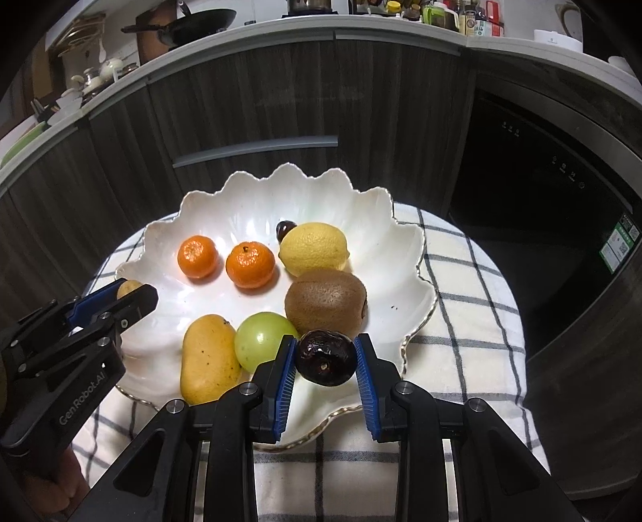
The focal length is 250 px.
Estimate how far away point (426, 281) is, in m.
0.163
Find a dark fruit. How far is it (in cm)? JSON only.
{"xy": [326, 357], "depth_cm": 10.6}
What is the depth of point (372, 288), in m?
0.220
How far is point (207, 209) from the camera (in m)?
0.265
